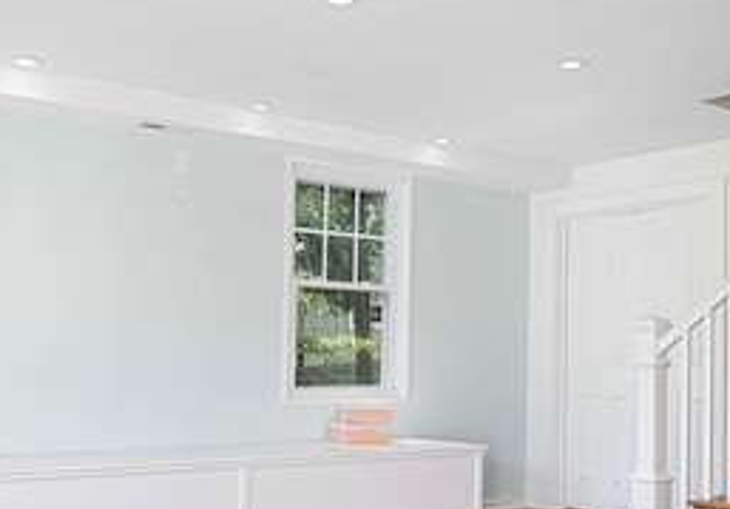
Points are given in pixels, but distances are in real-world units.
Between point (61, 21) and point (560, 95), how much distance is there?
2.65 meters

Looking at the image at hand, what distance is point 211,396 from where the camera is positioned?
6110 mm

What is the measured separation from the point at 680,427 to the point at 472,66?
222 cm

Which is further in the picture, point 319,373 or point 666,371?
point 319,373

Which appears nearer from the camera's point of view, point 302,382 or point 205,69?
point 205,69

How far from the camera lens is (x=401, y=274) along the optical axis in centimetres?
712

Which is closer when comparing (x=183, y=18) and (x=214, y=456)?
(x=183, y=18)

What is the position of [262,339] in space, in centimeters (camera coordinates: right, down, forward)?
(-65, 56, 635)

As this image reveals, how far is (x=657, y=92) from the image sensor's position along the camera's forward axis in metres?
5.48

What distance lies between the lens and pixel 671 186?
22.5 feet

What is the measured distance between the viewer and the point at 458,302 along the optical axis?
7369 millimetres

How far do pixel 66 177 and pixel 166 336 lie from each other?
107cm

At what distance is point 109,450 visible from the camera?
5659 mm

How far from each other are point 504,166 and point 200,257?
2375 mm

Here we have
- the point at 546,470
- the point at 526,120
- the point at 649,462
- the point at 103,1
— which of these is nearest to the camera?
the point at 103,1

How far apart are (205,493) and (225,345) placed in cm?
114

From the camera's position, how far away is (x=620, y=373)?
7.19 meters

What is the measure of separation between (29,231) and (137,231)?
0.63 m

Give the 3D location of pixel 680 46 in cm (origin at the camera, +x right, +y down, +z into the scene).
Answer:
(148, -96, 471)

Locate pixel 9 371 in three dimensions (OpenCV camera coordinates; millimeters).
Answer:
(-1931, 646, 5409)

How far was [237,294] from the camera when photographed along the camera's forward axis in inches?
247

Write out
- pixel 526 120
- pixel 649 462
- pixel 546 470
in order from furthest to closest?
pixel 546 470 > pixel 526 120 > pixel 649 462

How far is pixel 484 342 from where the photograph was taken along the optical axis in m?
7.49
